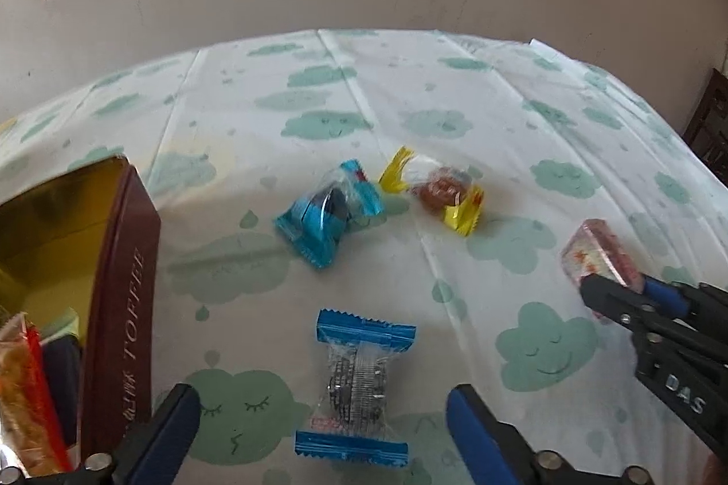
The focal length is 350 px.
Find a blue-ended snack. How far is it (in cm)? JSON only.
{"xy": [314, 223], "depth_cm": 17.2}
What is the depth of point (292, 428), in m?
0.14
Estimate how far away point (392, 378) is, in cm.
14.7
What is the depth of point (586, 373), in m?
0.14
